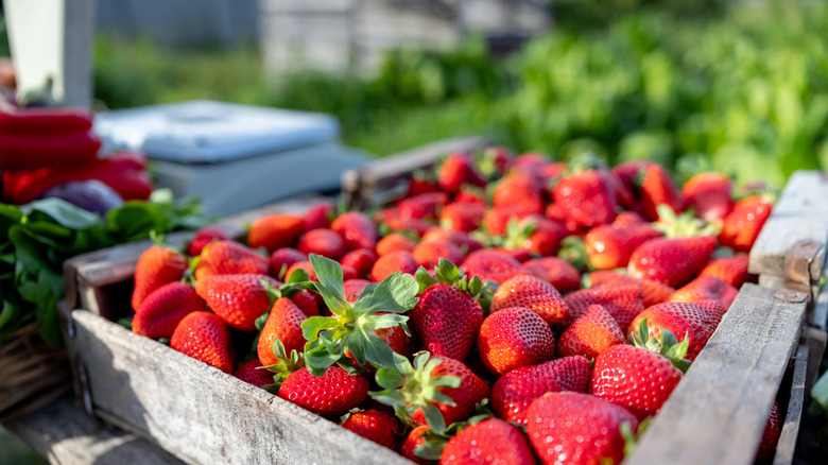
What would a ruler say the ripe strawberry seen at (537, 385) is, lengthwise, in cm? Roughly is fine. 4 centimeters
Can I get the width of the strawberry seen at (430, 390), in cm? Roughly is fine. 3 centimeters
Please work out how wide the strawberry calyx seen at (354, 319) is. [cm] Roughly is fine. 6 centimeters
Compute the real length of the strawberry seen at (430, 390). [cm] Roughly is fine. 5 centimeters
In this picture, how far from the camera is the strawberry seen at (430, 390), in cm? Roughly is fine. 33 centimeters
